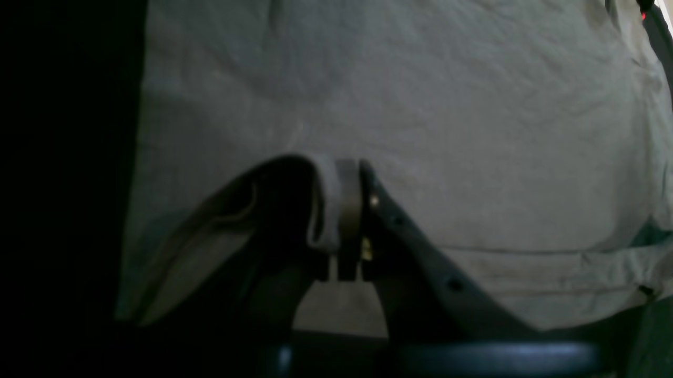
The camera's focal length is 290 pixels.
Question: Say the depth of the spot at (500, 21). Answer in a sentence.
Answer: The spot at (500, 21) is at a depth of 25.9 centimeters.

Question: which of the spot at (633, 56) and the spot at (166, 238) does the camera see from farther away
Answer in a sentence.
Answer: Depth comparison of the spot at (633, 56) and the spot at (166, 238): the farther is the spot at (633, 56).

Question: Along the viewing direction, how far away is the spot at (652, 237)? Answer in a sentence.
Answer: The range from the camera to the spot at (652, 237) is 32.1 centimeters.

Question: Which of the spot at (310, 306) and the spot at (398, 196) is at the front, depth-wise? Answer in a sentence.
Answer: Of the spot at (310, 306) and the spot at (398, 196), the one in front from the camera's view is the spot at (310, 306).

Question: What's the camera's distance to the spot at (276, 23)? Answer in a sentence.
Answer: The photo places the spot at (276, 23) at a depth of 18.0 centimeters.

